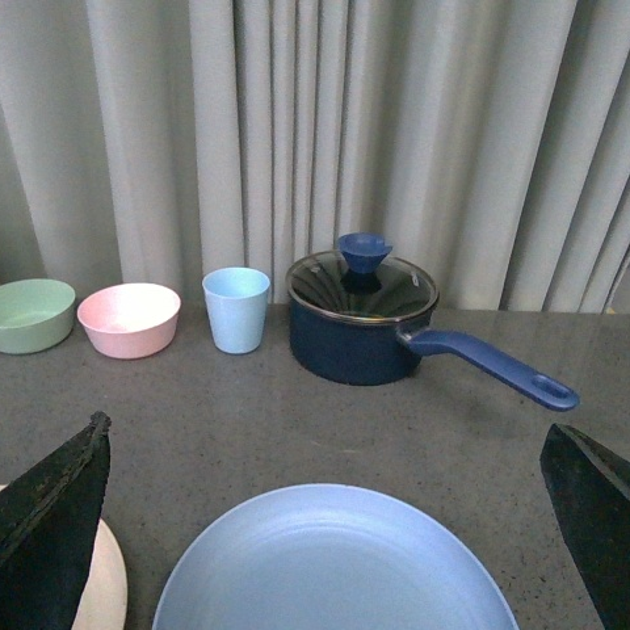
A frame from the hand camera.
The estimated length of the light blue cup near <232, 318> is 105 millimetres.
